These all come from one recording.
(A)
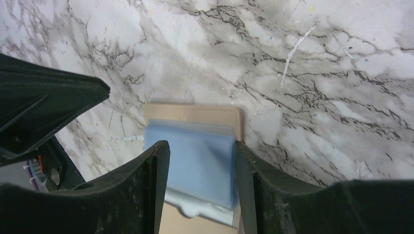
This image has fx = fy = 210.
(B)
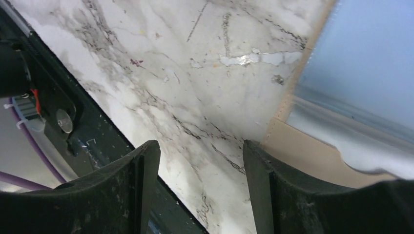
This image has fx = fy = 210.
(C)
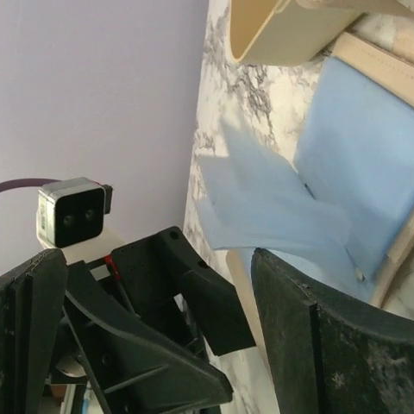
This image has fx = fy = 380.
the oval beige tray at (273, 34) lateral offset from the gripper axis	Right: 6 cm.
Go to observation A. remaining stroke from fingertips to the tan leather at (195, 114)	4 cm.
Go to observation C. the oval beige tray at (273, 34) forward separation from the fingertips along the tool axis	10 cm.
